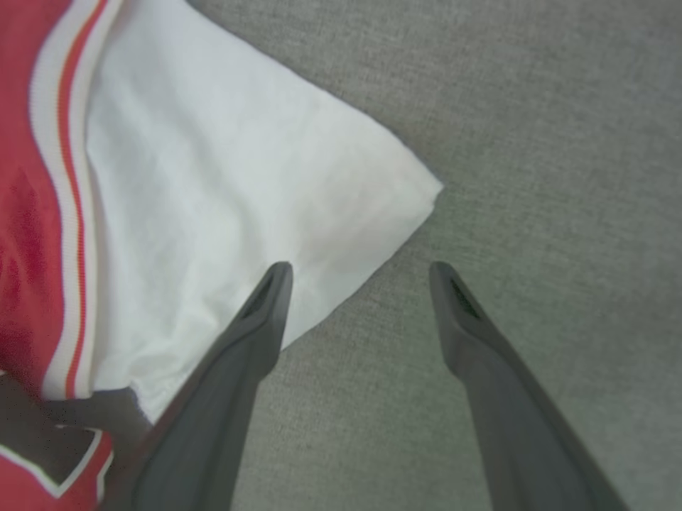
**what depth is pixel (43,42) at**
Roughly 11.6 centimetres

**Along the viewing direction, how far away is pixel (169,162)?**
Roughly 12.0 centimetres

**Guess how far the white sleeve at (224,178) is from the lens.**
Roughly 12.0 centimetres

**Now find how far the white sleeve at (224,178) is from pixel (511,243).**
Roughly 10.1 centimetres

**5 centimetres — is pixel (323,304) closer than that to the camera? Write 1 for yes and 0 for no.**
0

